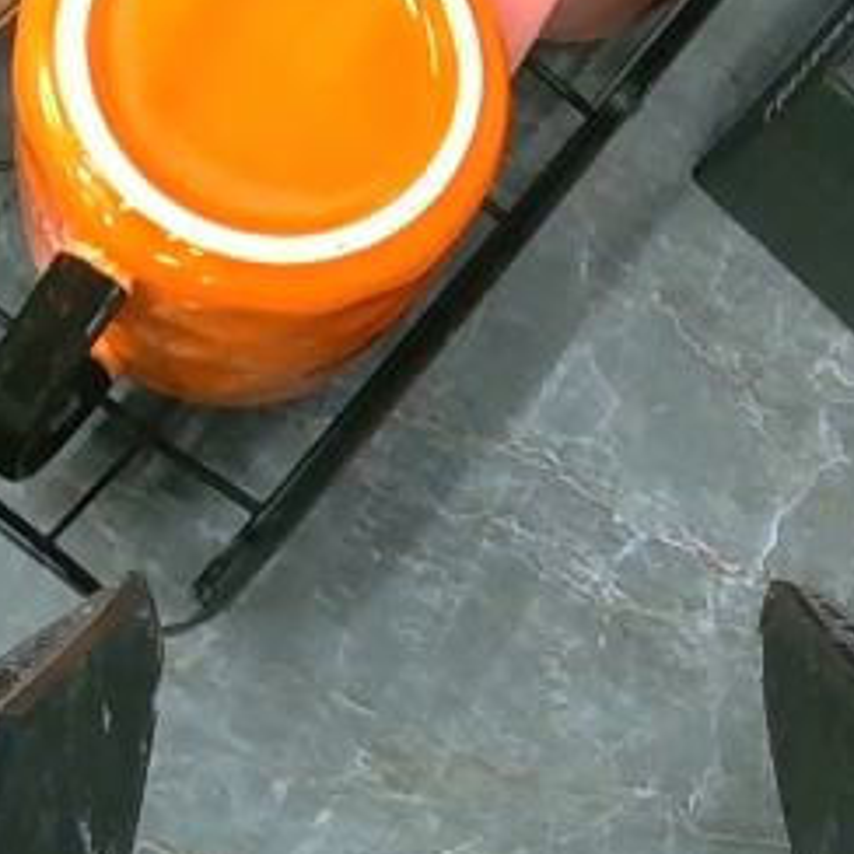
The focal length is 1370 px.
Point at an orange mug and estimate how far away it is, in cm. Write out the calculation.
Position in the image: (260, 54)
Endpoints: (18, 141), (479, 208)
Size in pixels = sqrt((479 - 18)^2 + (208 - 141)^2) = 466 px
Physical size ≈ 7.5 cm
Depth = focal length * physical size / size in pixels = 1370 * 7.5 / 466 = 22.0 cm
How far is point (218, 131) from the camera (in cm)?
22.2
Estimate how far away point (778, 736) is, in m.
0.143
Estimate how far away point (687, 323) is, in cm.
35.5
